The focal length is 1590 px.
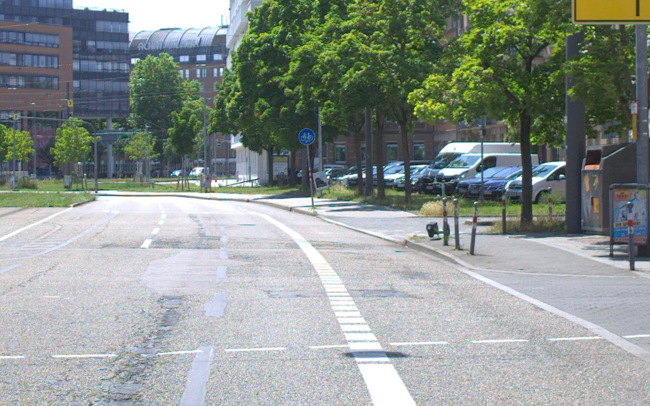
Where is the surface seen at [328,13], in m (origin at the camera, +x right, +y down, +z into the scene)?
(0.15, -7.85, 66.08)

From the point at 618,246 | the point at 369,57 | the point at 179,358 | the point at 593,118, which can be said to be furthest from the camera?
the point at 369,57

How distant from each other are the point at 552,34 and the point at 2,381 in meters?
21.5

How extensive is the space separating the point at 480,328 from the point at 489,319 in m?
1.07

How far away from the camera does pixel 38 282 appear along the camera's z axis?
20.4 metres

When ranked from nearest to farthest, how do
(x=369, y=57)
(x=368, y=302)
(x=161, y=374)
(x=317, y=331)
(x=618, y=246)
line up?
(x=161, y=374) < (x=317, y=331) < (x=368, y=302) < (x=618, y=246) < (x=369, y=57)

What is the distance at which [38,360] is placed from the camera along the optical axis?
485 inches

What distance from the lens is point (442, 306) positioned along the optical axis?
17112 mm

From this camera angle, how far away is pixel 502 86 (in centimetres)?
3331

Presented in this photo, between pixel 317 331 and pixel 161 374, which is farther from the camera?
pixel 317 331

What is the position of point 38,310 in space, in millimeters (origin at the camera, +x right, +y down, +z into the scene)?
(-2974, 1107, 16425)

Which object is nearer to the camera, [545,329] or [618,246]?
[545,329]

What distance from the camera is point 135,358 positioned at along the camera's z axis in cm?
1253

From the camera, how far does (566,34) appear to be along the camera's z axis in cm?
3108

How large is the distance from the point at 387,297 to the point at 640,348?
218 inches

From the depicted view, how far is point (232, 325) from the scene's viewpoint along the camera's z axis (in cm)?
1487

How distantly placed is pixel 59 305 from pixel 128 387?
20.9 ft

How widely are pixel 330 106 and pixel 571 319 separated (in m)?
55.7

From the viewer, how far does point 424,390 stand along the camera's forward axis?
1089 centimetres

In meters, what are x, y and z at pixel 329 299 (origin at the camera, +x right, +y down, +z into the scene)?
(0.05, 1.09, 18.03)

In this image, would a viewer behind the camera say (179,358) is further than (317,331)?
No

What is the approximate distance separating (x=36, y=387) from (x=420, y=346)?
3626 millimetres

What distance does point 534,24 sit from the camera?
111ft
